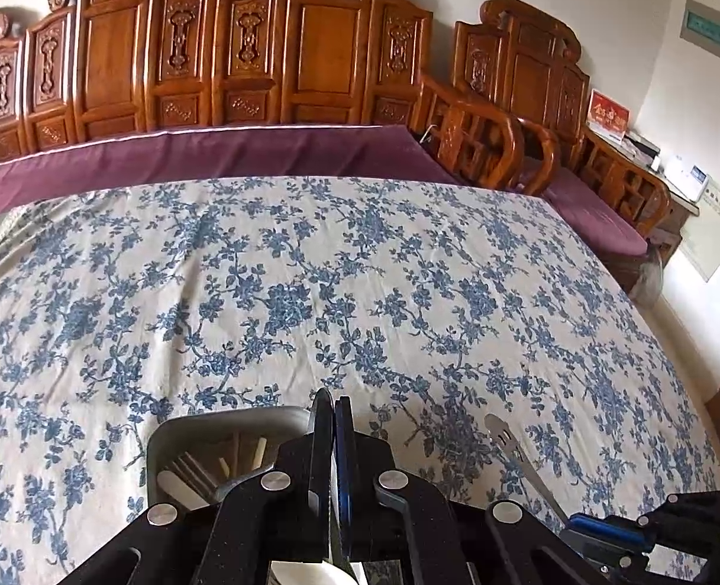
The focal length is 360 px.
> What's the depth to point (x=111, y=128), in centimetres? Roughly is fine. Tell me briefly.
In this image, the depth of point (x=111, y=128) is roughly 89 cm.
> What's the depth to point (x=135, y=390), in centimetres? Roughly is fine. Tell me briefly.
In camera coordinates, point (x=135, y=390) has a depth of 26 cm.
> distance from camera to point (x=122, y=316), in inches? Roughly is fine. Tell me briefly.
The distance between the lens and point (x=122, y=316) is 12 in.
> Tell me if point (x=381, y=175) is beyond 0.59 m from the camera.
Yes
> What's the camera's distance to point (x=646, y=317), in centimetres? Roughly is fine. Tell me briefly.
The depth of point (x=646, y=317) is 136 cm.
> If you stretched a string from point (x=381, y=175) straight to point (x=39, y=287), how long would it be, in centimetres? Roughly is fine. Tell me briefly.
A straight line from point (x=381, y=175) to point (x=39, y=287) would be 74 cm long.
